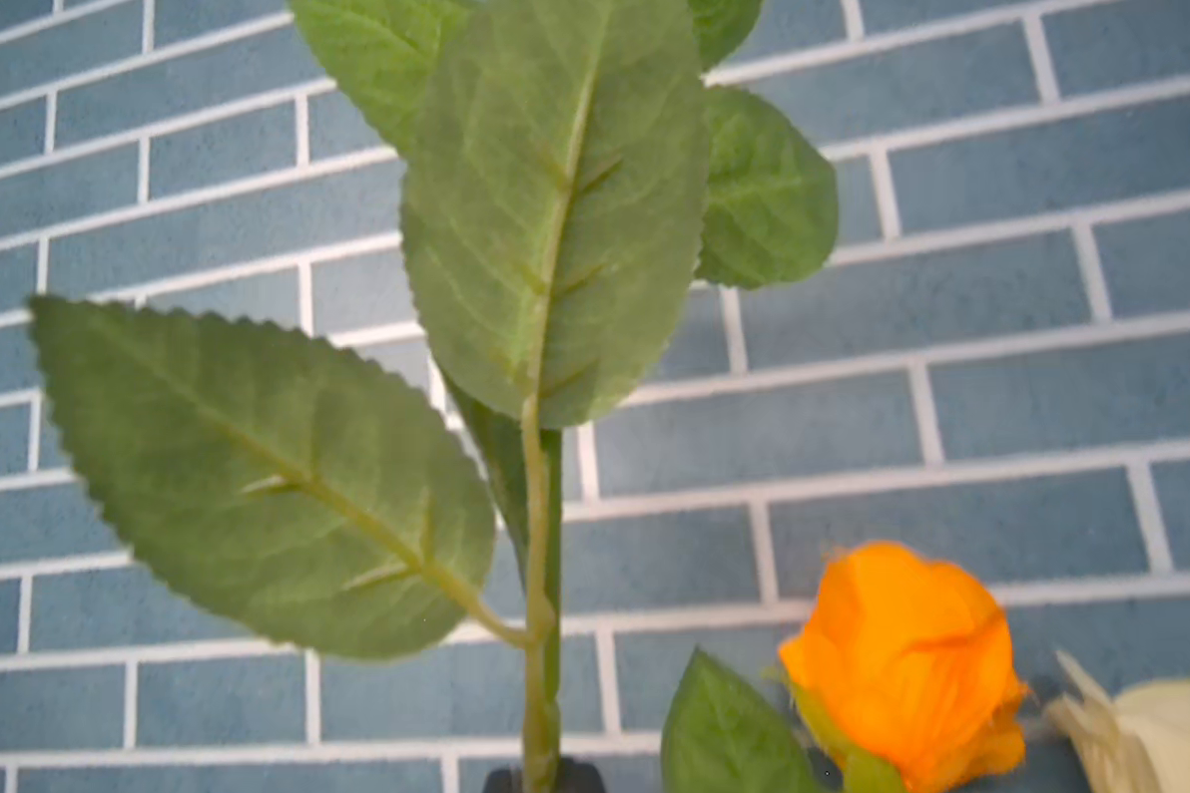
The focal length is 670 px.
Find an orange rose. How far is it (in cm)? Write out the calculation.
Position in the image: (899, 654)
Edge pixels: (850, 740), (991, 596)
Span in the image = √((991 - 850)² + (740 - 596)²) = 202 px
Real span ≈ 5.5 cm
Distance = focal length · real span / span in the image = 670 · 5.5 / 202 = 18.2 cm
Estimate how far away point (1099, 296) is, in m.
0.247
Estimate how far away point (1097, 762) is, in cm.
19.6
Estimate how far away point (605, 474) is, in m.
0.281
